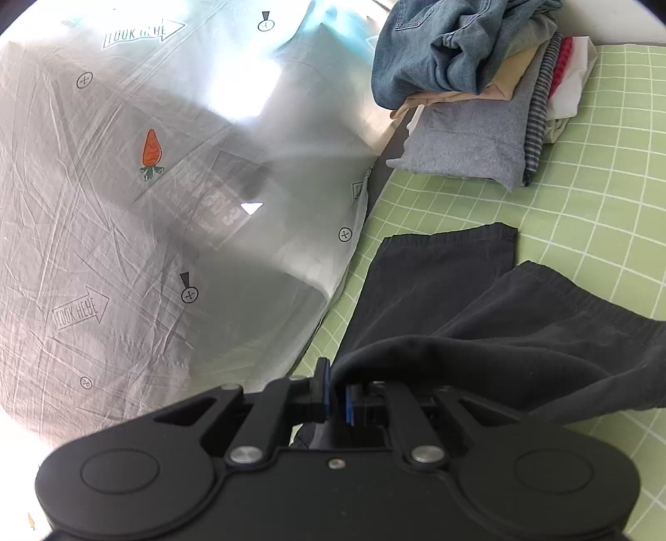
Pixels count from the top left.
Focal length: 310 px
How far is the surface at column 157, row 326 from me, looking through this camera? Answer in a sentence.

The surface at column 157, row 326 sits about 44.6 cm away.

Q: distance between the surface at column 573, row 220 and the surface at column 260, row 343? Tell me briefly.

Roughly 54.8 cm in a straight line.

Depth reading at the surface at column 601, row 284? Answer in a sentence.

It's 22.1 cm away.

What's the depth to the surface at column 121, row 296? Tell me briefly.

Depth: 40.6 cm.

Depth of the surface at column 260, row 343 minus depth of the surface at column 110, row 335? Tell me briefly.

Roughly 15.6 cm farther from the camera.

